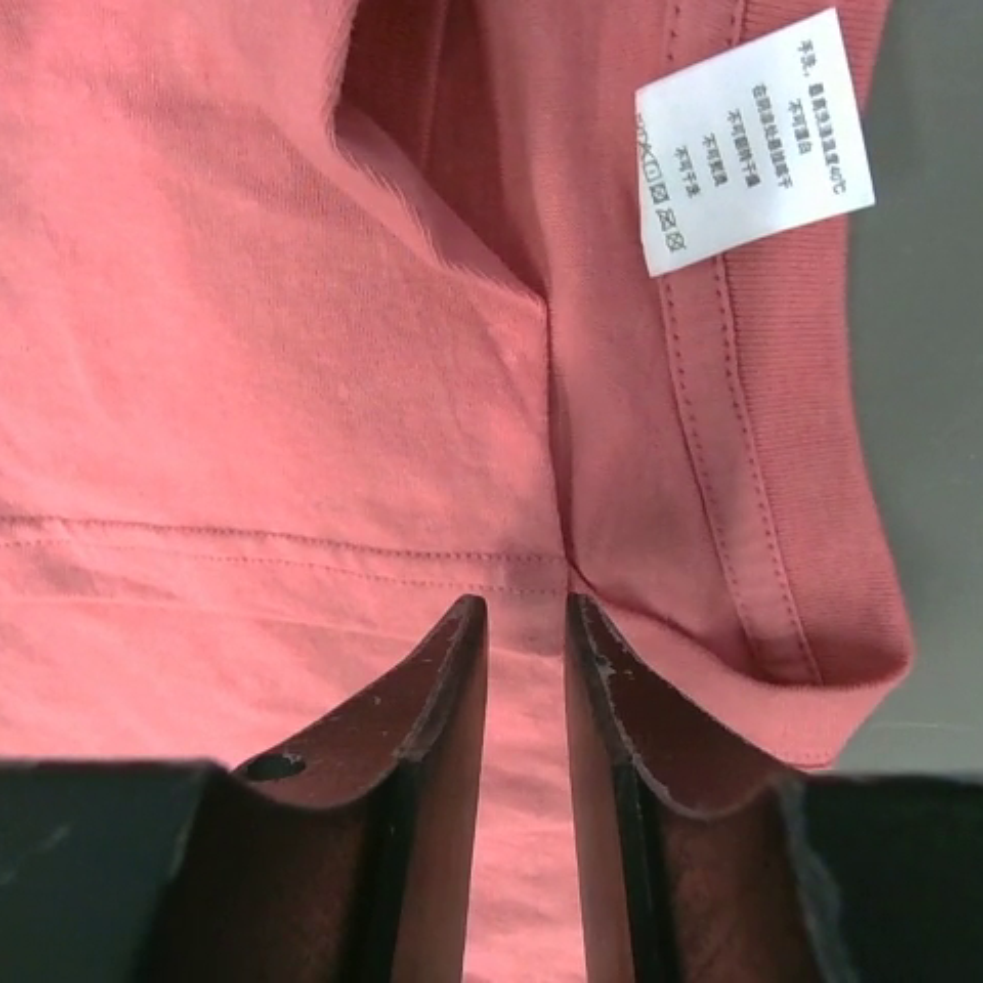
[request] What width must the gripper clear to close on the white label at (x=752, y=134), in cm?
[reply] A grasp on the white label at (x=752, y=134) requires a jaw opening of about 3.1 centimeters.
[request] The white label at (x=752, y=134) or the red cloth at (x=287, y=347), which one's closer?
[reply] Between the red cloth at (x=287, y=347) and the white label at (x=752, y=134), the one more in the foreground is the white label.
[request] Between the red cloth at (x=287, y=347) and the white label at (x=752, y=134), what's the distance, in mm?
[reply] The distance of the red cloth at (x=287, y=347) from the white label at (x=752, y=134) is about 88 millimeters.
